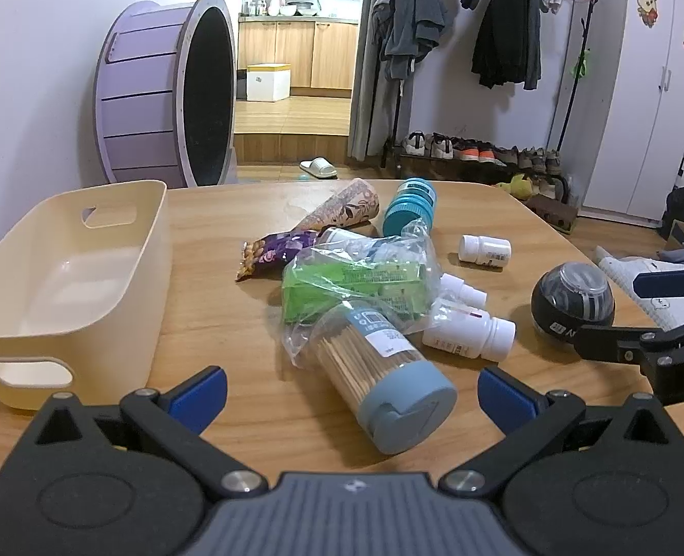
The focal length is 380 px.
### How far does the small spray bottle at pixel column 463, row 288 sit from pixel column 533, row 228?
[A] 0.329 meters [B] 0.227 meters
[B]

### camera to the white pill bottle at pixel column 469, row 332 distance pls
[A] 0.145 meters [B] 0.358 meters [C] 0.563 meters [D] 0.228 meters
[D]

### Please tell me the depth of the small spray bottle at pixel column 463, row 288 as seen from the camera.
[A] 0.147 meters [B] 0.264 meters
[B]

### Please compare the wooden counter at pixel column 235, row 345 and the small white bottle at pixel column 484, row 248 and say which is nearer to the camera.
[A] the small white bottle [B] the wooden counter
[B]

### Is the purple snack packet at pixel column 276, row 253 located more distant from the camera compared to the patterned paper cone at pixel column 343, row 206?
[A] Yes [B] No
[B]

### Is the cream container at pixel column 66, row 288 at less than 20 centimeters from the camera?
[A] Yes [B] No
[B]

